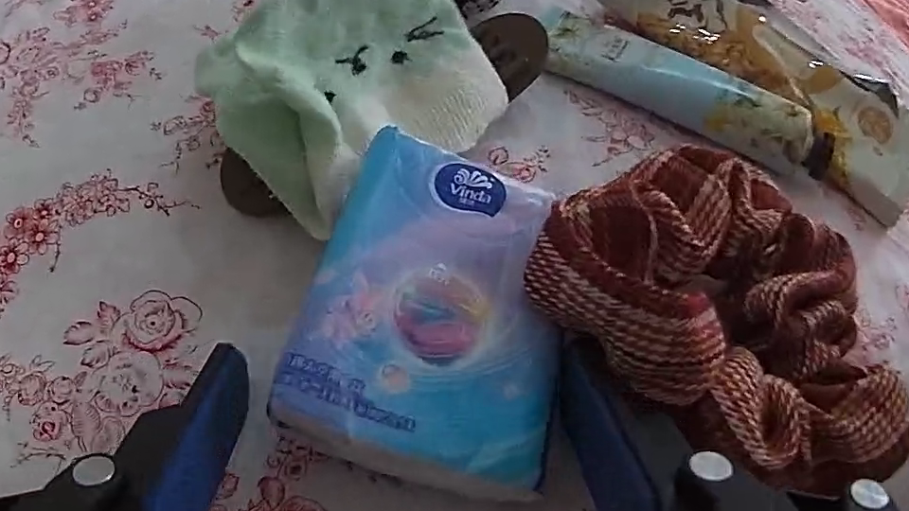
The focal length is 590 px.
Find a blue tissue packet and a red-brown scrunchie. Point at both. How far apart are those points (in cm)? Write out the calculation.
Blue tissue packet: at (419, 364), depth ~ 10.3 cm
Red-brown scrunchie: at (740, 356), depth ~ 10.2 cm
Offset in the image plane ~ 6.6 cm
Depth offset = 10.3 - 10.2 = 0.1 cm
Straight-line distance = sqrt(offset in the image plane**2 + depth offset**2) = sqrt(6.6**2 + 0.1**2) = 6.6 cm
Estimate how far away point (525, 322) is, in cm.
11.1
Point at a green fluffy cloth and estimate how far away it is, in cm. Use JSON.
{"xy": [367, 44], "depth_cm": 15.4}
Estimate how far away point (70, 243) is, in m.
0.143
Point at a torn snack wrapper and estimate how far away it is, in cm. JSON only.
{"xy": [683, 6], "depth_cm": 20.6}
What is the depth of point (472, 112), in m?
0.160
